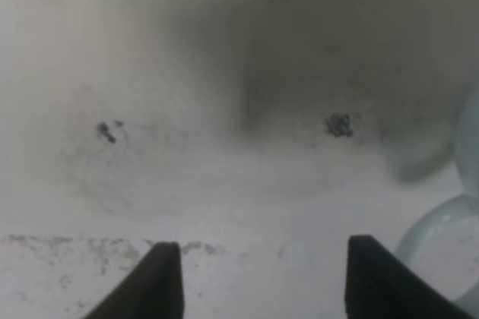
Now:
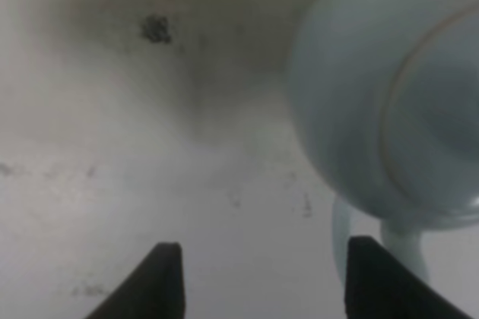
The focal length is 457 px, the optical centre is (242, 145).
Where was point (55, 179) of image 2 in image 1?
[248, 260]
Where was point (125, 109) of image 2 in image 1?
[310, 197]
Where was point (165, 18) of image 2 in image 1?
[347, 115]
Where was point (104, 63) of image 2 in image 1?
[293, 157]
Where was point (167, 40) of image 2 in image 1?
[349, 134]
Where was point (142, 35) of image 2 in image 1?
[326, 131]
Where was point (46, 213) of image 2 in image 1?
[240, 291]
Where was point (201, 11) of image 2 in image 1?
[381, 106]
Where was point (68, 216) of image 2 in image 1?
[258, 294]
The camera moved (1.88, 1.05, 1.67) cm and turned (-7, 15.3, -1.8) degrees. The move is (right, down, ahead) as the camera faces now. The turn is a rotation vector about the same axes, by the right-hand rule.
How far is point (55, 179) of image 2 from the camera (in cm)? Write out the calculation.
In image 1: (248, 260)
Lens distortion: small
Without the rotation = (248, 260) rotated by (7, -15.3, 1.8) degrees = (122, 203)
Shift in x = 122 - 55 = 67 px
Pixels from centre = 122 - 242 = -120 px
Depth = (focal length × move right - pixels from centre × move ahead) / shift = (457 × 1.88 - (-120) × 1.67) / 67 = (859.16 - (-200.4)) / 67 = 1059.56 / 67 = 15.8 cm
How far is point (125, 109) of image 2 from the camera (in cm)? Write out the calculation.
In image 1: (310, 197)
Lens distortion: small
Without the rotation = (310, 197) rotated by (7, -15.3, 1.8) degrees = (186, 141)
Shift in x = 186 - 125 = 61 px
Pixels from centre = 186 - 242 = -56 px
Depth = (focal length × move right - pixels from centre × move ahead) / shift = (457 × 1.88 - (-56) × 1.67) / 61 = (859.16 - (-93.52)) / 61 = 952.68 / 61 = 15.6 cm
